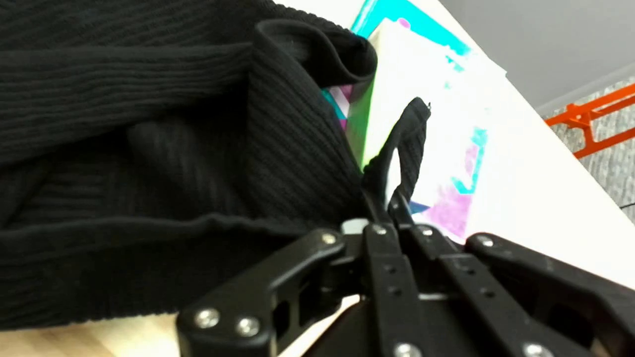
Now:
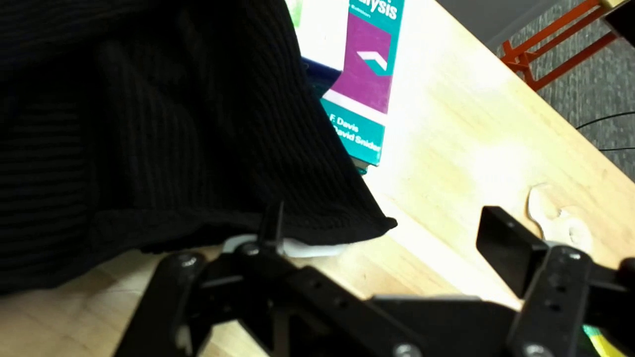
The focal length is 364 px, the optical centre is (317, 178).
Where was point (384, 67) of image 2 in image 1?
[467, 186]
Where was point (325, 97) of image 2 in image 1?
hidden
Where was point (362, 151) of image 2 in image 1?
hidden
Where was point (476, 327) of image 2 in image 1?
on the gripper
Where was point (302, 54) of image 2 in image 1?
hidden
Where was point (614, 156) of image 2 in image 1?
out of view
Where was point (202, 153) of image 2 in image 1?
hidden
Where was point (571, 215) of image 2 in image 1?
out of view
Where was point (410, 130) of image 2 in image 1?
hidden
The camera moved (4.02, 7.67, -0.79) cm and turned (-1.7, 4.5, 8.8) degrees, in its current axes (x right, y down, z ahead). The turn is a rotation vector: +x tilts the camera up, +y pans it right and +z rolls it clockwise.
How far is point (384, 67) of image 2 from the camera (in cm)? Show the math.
In image 1: (467, 186)
Lens distortion: small
Corrected for the turn = (467, 186) rotated by (1.7, -4.5, -8.8) degrees = (433, 155)
Shift in y = 155 - 67 = 88 px
Pixels from centre = 155 - 178 = -23 px
Depth = (focal length * move down - pixels from centre * move ahead) / shift = (364 * 7.67 - (-23) * (-0.79)) / 88 = (2791.88 - 18.17) / 88 = 2773.71 / 88 = 31.5 cm
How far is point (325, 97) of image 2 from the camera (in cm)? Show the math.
In image 1: hidden, so can't triangulate
Depth ≈ 28.2 cm
